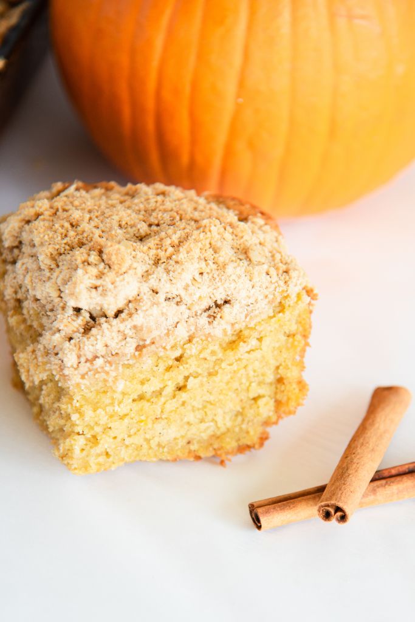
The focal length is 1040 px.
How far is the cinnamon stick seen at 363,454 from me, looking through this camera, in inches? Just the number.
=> 12.2
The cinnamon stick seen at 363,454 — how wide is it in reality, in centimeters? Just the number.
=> 1.0
